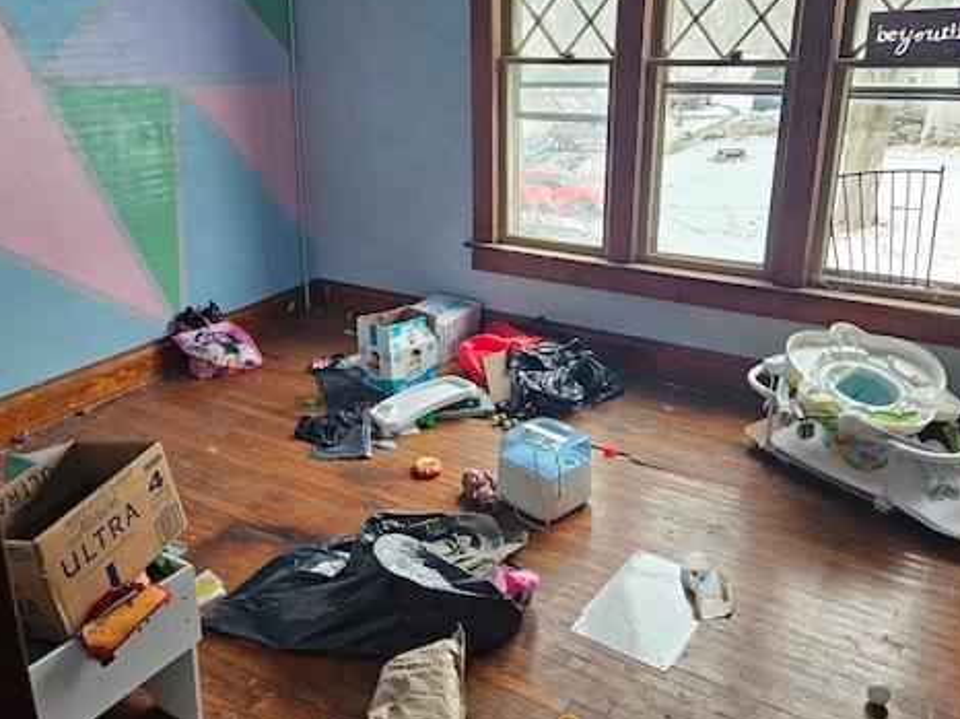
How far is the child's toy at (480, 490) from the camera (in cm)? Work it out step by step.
Edge pixels: (477, 468), (477, 511)
Real span ≈ 14.8 cm
Span in pixels = 511 - 468 = 43 px
Focal length ≈ 870 px
Depth = focal length × real span / span in pixels = 870 × 14.8 / 43 = 299.4 cm
